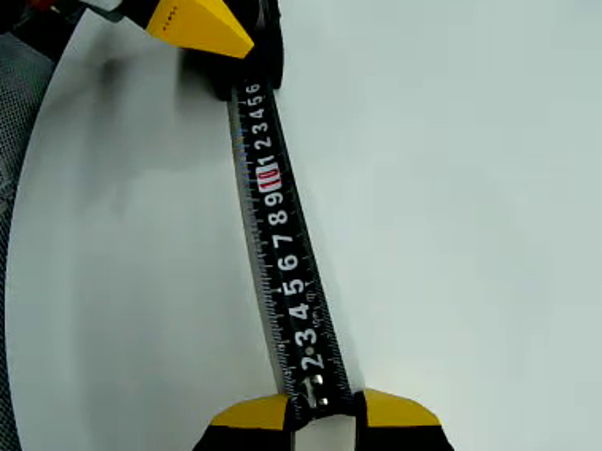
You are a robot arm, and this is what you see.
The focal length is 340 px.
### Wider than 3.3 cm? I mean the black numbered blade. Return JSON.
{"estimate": false}

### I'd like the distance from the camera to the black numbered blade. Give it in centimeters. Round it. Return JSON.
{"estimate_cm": 12}

